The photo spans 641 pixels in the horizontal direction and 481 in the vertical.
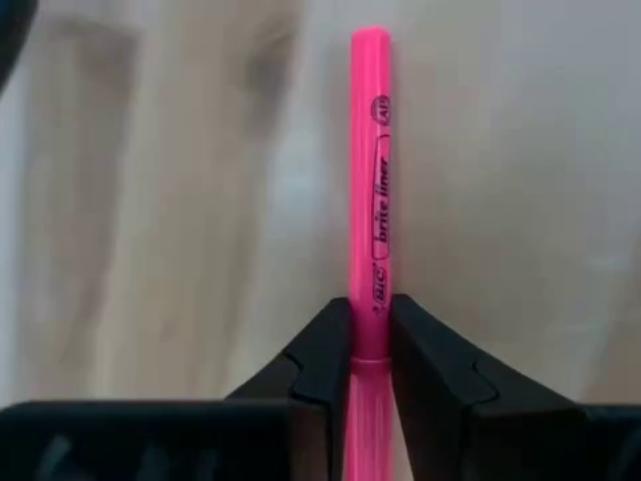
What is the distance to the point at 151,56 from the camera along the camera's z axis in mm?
105

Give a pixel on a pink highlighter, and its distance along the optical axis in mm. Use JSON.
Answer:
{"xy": [371, 187], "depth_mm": 89}

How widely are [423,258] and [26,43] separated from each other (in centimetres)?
11.5

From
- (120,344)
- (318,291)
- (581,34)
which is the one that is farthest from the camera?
(120,344)

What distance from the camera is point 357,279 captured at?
9.2 cm

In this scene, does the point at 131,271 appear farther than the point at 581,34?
Yes

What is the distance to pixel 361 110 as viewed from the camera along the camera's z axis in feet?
0.289

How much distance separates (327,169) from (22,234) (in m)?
0.094

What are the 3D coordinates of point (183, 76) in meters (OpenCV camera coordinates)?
(-0.032, -0.039, 0.103)

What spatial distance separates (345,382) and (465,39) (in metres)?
0.070

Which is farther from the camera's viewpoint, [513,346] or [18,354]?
[18,354]

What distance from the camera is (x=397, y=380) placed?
0.309 feet

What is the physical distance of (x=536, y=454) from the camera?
1.66 inches

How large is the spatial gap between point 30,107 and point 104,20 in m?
0.033

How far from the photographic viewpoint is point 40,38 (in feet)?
0.368

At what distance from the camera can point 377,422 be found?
3.63 inches

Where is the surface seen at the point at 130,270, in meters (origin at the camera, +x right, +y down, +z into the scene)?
(-0.052, 0.008, 0.119)

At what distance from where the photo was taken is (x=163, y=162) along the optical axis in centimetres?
10.9
